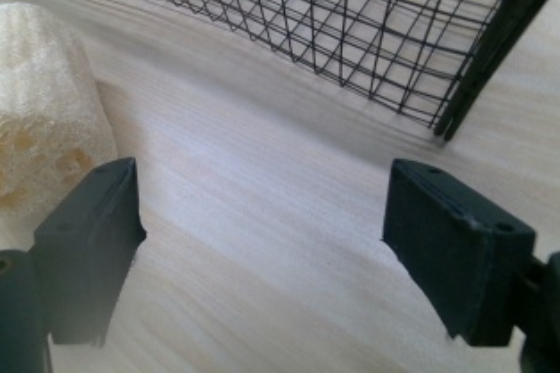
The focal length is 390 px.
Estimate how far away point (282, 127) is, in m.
0.17
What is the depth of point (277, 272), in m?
0.15
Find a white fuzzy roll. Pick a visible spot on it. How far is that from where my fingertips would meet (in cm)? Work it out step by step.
Where the fingertips would meet: pixel (258, 181), depth ≈ 11.2 cm
White fuzzy roll: pixel (22, 134), depth ≈ 13.6 cm
Ahead = object depth − fingertip depth = 13.6 − 11.2 = 2.4 cm
Right of the fingertips ≈ -8.1 cm
Down from the fingertips ≈ -1.5 cm
Straight-line distance = √(ahead² + right² + down²) = √(2.4² + (-8.1)² + (-1.5)²) = 8.6 cm
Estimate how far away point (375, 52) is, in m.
0.18
